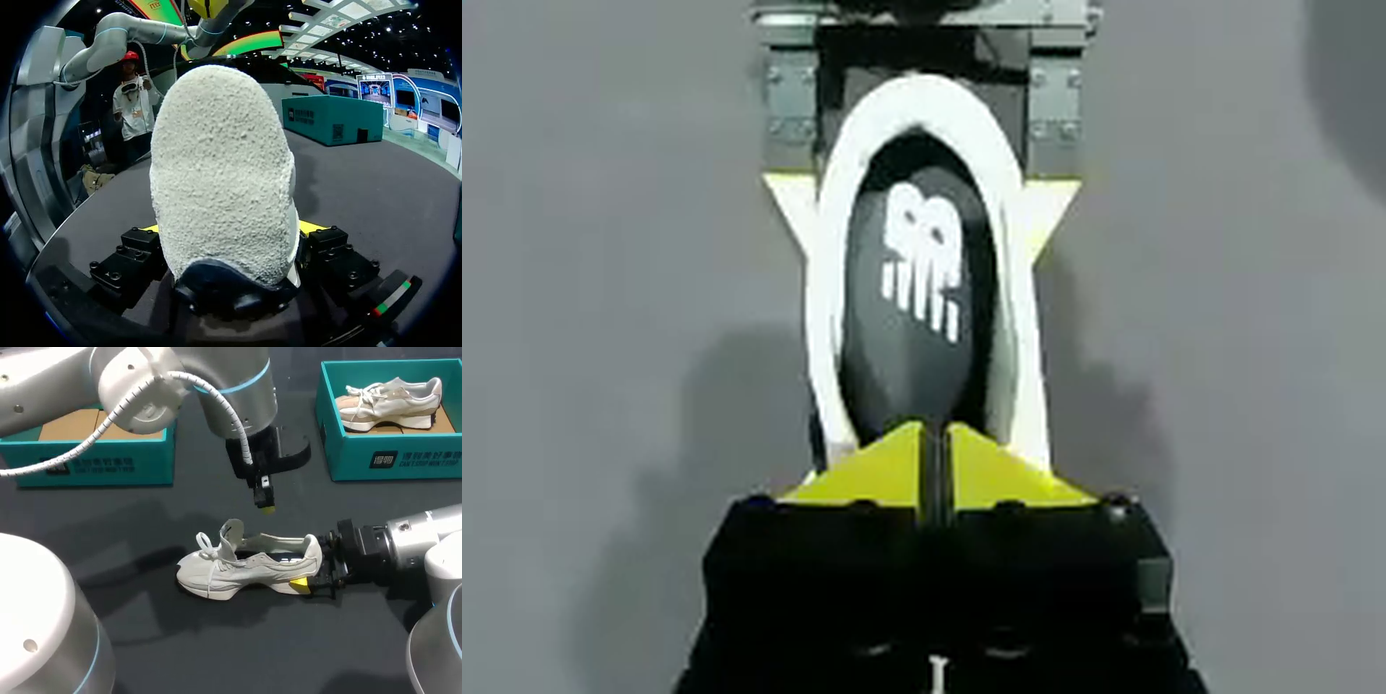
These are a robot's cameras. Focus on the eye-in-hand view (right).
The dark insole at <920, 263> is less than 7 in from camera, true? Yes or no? no
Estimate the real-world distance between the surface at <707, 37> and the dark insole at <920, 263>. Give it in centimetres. 16.0 cm
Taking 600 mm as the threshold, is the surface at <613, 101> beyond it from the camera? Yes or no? no
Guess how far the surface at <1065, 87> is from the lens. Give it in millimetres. 265 mm
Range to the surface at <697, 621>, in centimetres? 33.4 cm
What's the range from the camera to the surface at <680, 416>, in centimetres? 33.2 cm
